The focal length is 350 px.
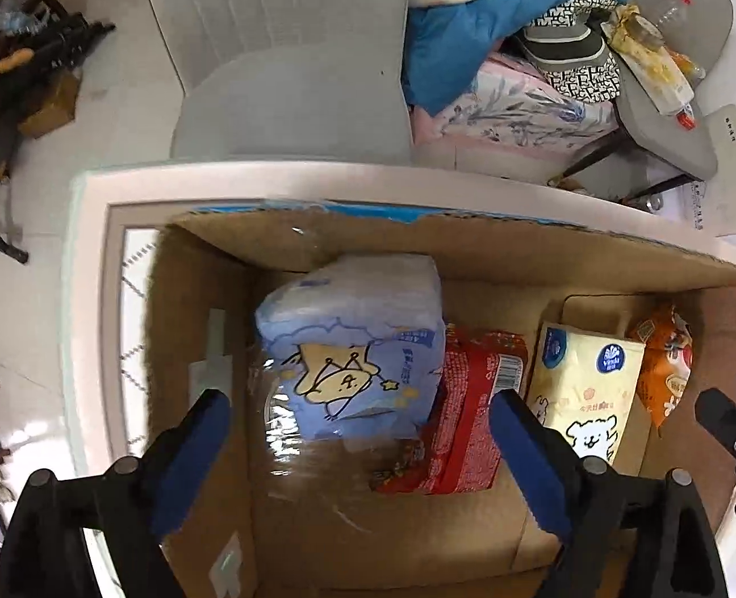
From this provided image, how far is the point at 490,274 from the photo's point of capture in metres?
0.178

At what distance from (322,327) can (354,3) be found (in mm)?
508

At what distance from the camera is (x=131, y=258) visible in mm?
202

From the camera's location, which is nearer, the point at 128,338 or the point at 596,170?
the point at 128,338

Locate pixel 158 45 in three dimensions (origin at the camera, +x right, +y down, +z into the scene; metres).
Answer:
(-0.795, -0.971, 0.887)

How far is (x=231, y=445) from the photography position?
170 millimetres

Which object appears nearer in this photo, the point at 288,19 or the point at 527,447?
the point at 527,447

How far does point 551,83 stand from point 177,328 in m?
0.826

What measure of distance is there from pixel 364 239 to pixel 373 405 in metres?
0.079

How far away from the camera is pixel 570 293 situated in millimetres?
206

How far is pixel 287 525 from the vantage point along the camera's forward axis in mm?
197

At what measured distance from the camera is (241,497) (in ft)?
0.587

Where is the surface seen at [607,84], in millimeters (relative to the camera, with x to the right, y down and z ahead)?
(549, -481, 535)

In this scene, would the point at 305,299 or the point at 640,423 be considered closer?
the point at 305,299

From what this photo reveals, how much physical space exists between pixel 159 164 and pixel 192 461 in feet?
0.699

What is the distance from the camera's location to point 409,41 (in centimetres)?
53.3

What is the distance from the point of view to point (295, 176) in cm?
20.5

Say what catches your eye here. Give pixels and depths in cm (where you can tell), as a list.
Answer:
- cardboard box (469,249): 13.0 cm
- yellow tissue pack (583,396): 16.0 cm
- red pack (469,408): 17.4 cm
- orange panda snack bag (663,362)
- blue cartoon pack (356,345): 12.7 cm
